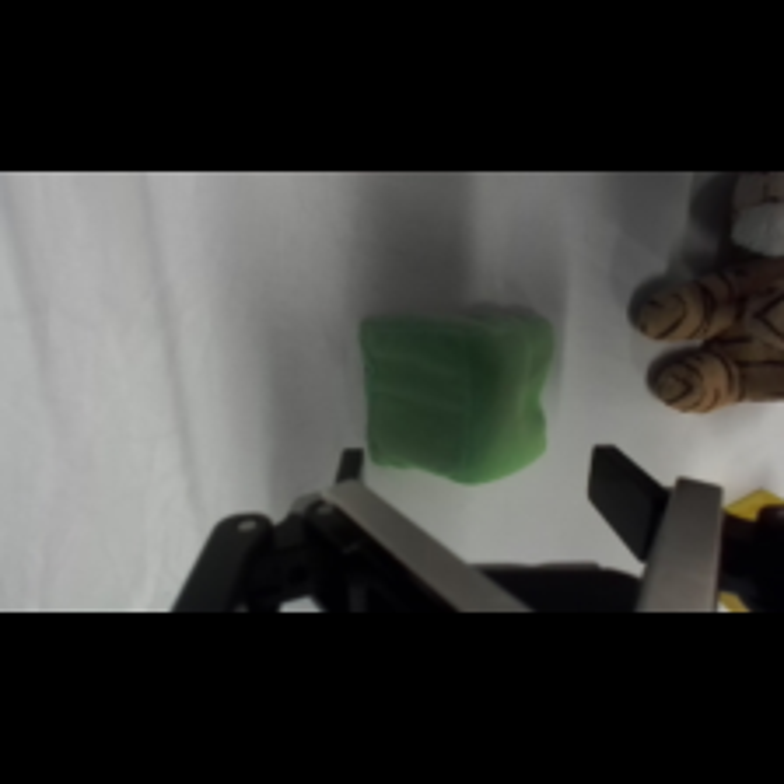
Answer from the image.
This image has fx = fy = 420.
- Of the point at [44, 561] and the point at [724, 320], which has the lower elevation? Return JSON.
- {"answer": "point at [44, 561]"}
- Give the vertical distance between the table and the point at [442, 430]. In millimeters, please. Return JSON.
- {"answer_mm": 36}
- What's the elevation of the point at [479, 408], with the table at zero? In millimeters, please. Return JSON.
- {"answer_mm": 46}
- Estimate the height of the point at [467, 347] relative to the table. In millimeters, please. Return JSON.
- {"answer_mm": 41}
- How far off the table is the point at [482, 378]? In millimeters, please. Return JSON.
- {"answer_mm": 46}
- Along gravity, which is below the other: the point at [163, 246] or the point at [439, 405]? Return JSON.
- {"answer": "point at [163, 246]"}
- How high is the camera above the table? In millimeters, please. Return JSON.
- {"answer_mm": 221}
